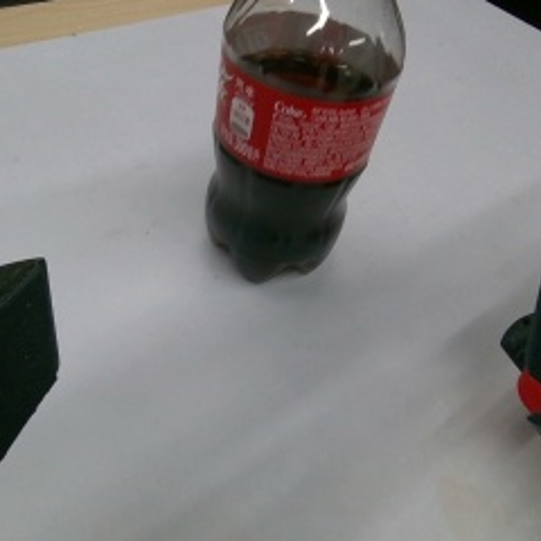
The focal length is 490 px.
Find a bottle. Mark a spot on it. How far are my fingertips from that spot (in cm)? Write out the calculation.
Where the fingertips would meet: pixel (303, 279), depth ≈ 11.2 cm
Bottle: pixel (314, 50), depth ≈ 14.8 cm
Forward = object depth - fingertip depth = 14.8 - 11.2 = 3.6 cm
Right of the fingertips ≈ 0.7 cm
Down from the fingertips ≈ -6.9 cm
Total distance = √(forward² + right² + down²) = √(3.6² + 0.7² + (-6.9)²) = 7.8 cm
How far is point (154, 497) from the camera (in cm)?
16.2
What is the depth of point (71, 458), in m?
0.17
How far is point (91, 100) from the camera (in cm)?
28.9
